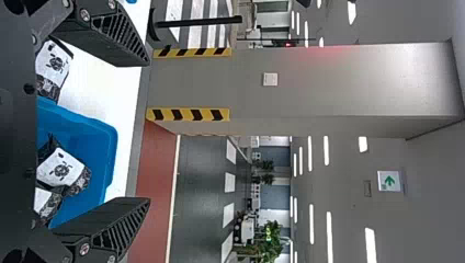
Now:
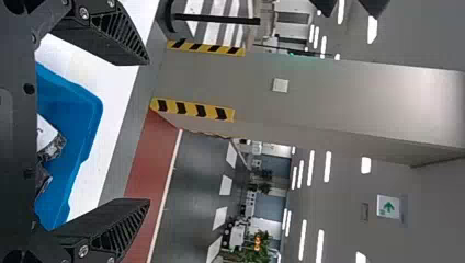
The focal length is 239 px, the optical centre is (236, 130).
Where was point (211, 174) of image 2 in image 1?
[213, 174]
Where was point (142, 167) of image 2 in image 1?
[146, 177]
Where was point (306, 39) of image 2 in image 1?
[288, 27]
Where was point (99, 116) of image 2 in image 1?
[115, 143]
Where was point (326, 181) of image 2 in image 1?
[326, 164]
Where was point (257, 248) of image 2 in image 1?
[268, 238]
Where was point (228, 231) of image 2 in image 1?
[238, 226]
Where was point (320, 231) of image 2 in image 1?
[328, 213]
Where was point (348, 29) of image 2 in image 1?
[328, 11]
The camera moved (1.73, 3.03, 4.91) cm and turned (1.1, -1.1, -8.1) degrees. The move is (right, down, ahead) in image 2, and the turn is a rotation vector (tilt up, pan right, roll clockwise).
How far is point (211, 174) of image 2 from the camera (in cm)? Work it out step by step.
Same point in image 1: (213, 174)
Lens distortion: small
Corrected for the turn = (213, 174) rotated by (-1.1, 1.1, 8.1) degrees = (211, 175)
Parallax in y = 175 - 174 = 1 px, too small to triangulate
Depth by eye ≈ 516.8 cm
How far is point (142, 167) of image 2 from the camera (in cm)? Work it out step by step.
Same point in image 1: (146, 177)
Lens distortion: small
Corrected for the turn = (146, 177) rotated by (-1.1, 1.1, 8.1) degrees = (145, 169)
Parallax in x = 145 - 142 = 3 px, too small to triangulate
Depth by eye ≈ 234.6 cm
